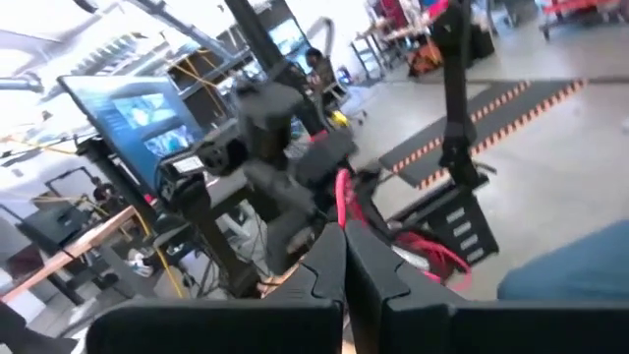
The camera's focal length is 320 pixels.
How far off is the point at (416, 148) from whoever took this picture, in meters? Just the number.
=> 2.921
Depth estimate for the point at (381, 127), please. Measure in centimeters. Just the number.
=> 401.0
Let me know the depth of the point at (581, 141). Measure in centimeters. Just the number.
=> 180.3
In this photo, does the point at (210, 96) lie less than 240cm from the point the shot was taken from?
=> Nope.
